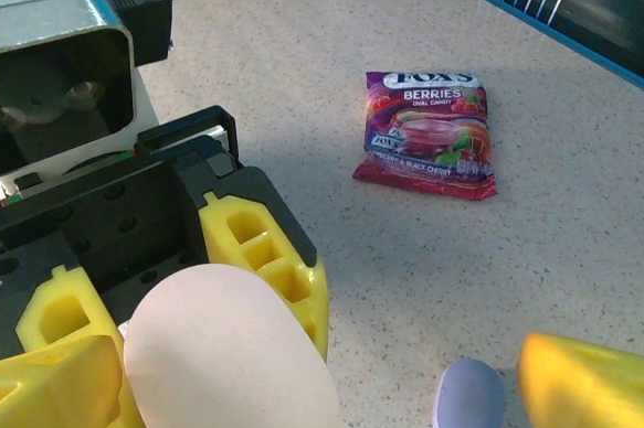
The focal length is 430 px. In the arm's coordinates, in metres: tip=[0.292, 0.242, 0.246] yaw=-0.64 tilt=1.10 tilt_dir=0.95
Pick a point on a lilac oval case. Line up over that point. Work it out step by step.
Lilac oval case: at (470, 405)
Spot straight below the gripper: (318, 368)
Error right in the picture ≈ 0.091 m
Error up in the picture ≈ 0.028 m (measured parallel to the ground, though from here the point appears below the landing spot)
Picture right, in the arm's axes = (cos(yaw), sin(yaw)) = (cos(-0.64), sin(-0.64)) = (0.802, -0.597)
Picture up, in the arm's axes = (-sin(yaw), cos(yaw)) = (0.597, 0.802)
Move = error right · picture right + error up · picture up = 0.091 · (0.802, -0.597) + 0.028 · (0.597, 0.802) = (0.090, -0.032) m
Goal = tip + move = (0.292, 0.242) + (0.090, -0.032) = (0.382, 0.210) m
Length of the move = √(0.090² + (-0.032)²) = 0.096 m
Lined up before the move (within 0.02 m)? 0.096 ≥ 0.02, so no
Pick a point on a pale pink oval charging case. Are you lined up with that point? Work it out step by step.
Pale pink oval charging case: at (233, 364)
Spot straight below the gripper: (318, 368)
Error right in the picture ≈ -0.018 m
Error up in the picture ≈ -0.001 m
Picture right, in the arm's axes = (cos(yaw), sin(yaw)) = (cos(-0.64), sin(-0.64)) = (0.802, -0.597)
Picture up, in the arm's axes = (-sin(yaw), cos(yaw)) = (0.597, 0.802)
Move = error right · picture right + error up · picture up = -0.018 · (0.802, -0.597) + (-0.001) · (0.597, 0.802) = (-0.015, 0.010) m
Goal = tip + move = (0.292, 0.242) + (-0.015, 0.010) = (0.277, 0.252) m
Length of the move = √((-0.015)² + 0.010²) = 0.018 m
Lined up (within 0.02 m)? 0.018 < 0.02, so yes
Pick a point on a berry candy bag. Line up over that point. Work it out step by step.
Berry candy bag: at (425, 132)
Spot straight below the gripper: (318, 368)
Error right in the picture ≈ 0.095 m
Error up in the picture ≈ 0.254 m
Picture right, in the arm's axes = (cos(yaw), sin(yaw)) = (cos(-0.64), sin(-0.64)) = (0.802, -0.597)
Picture up, in the arm's axes = (-sin(yaw), cos(yaw)) = (0.597, 0.802)
Move = error right · picture right + error up · picture up = 0.095 · (0.802, -0.597) + 0.254 · (0.597, 0.802) = (0.228, 0.147) m
Goal = tip + move = (0.292, 0.242) + (0.228, 0.147) = (0.520, 0.389) m
Length of the move = √(0.228² + 0.147²) = 0.271 m
Lined up before the move (within 0.02 m)? 0.271 ≥ 0.02, so no
